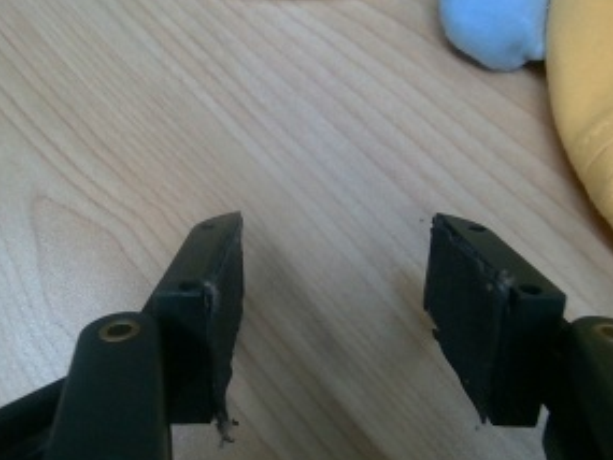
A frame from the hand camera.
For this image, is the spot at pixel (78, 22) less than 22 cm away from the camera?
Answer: Yes.
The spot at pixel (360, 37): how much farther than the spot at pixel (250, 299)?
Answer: 3.1 cm.
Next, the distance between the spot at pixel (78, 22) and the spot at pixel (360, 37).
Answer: 8.8 cm.
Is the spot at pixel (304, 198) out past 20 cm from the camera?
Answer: No.
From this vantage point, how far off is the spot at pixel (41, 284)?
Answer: 11.2 cm.
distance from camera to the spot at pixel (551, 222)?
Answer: 12.4 cm.
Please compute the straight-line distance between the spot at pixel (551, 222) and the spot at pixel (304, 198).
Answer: 6.5 cm.
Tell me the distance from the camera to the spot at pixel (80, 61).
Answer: 13.7 cm.
